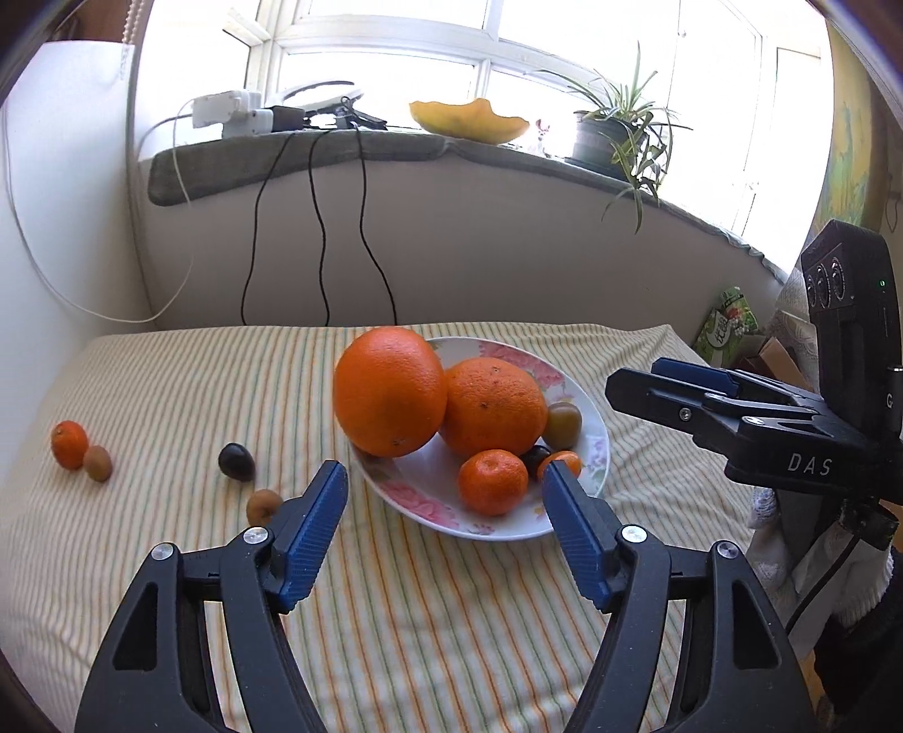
Q1. Would a left-to-right scan of this photo reach the power strip before the green packet near (729,327)?
A1. yes

Q2. Where would you grab the power strip, its right or left side, to pull it out toward the nearest side edge of the image?
A2. left

Q3. If the photo were rotated a quarter turn clockwise, would the dark plum end up nearer the bottom or top?
A3. top

Q4. With col = 1 - int(2 * x / width), which index would the dark plum get, column 1 or column 0?
A4. column 1

Q5. A rangefinder aimed at the dark plum accidentally measured the green packet near (729,327) instead. Is the resulting reading for the dark plum too high or too low?
A5. too high

Q6. To touch the dark plum, would the camera have to travel farther than the power strip is from it?
A6. no

